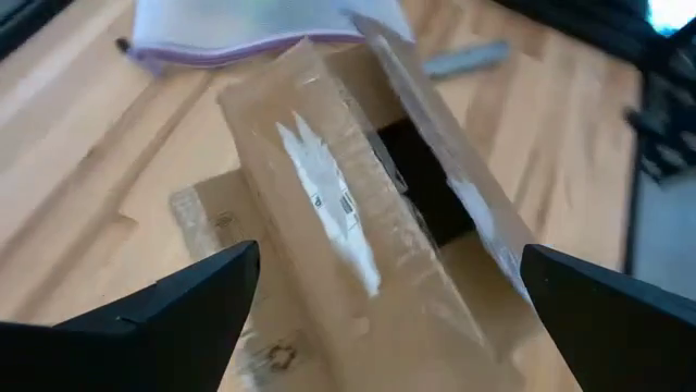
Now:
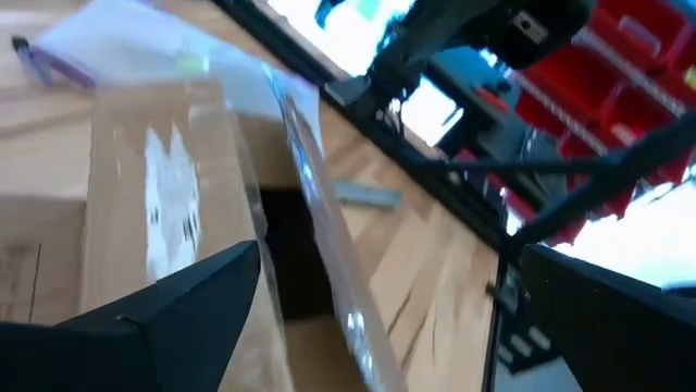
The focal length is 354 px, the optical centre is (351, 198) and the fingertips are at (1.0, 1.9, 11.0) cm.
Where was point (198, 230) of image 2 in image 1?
[353, 202]
